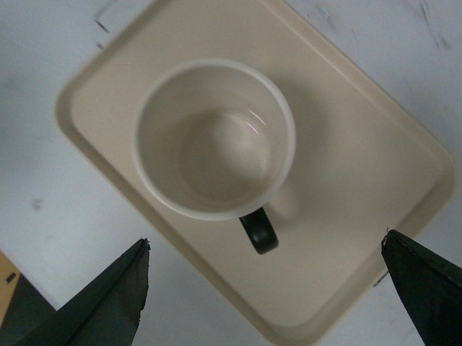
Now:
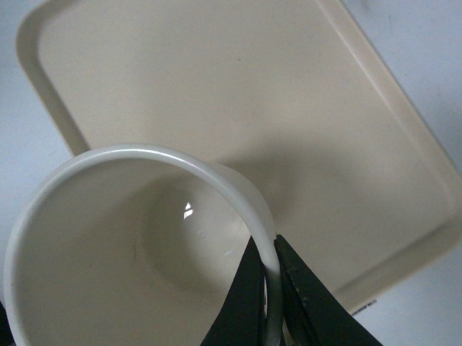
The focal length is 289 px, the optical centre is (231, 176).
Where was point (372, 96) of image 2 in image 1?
[355, 95]
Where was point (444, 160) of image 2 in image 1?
[424, 133]
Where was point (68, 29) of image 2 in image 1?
[90, 92]
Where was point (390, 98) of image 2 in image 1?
[370, 93]
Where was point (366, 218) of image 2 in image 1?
[375, 193]
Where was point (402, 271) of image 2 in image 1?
[414, 229]
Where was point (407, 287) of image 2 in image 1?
[421, 241]
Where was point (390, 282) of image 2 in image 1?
hidden
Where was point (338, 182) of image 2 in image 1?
[346, 170]
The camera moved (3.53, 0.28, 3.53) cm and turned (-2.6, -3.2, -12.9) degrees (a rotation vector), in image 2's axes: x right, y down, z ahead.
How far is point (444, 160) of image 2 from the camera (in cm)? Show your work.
Same point in image 1: (424, 133)
Lens distortion: small
With the camera's turn undone = (424, 133) rotated by (2.6, 3.2, 12.9) degrees = (456, 166)
Shift in x = 456 - 444 = 12 px
Pixels from centre = 456 - 231 = 225 px
Depth = (focal length * move right - pixels from centre * move ahead) / shift = (289 * 3.53 - 225 * 3.53) / 12 = (1020.17 - 794.25) / 12 = 225.92 / 12 = 18.8 cm
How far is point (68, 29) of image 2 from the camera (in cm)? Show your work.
Same point in image 1: (90, 92)
Lens distortion: small
With the camera's turn undone = (90, 92) rotated by (2.6, 3.2, 12.9) degrees = (131, 52)
Shift in x = 131 - 68 = 63 px
Pixels from centre = 131 - 231 = -100 px
Depth = (focal length * move right - pixels from centre * move ahead) / shift = (289 * 3.53 - (-100) * 3.53) / 63 = (1020.17 - (-353)) / 63 = 1373.17 / 63 = 21.8 cm
